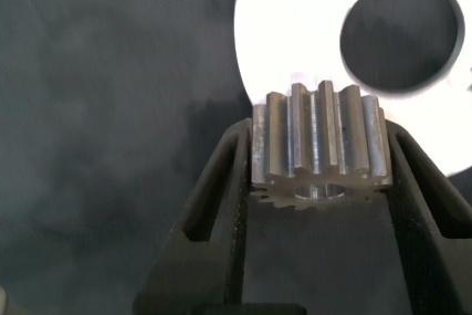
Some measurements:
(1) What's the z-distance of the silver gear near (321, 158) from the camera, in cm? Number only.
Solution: 9.5
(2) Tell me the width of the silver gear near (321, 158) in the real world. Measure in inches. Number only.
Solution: 1.5
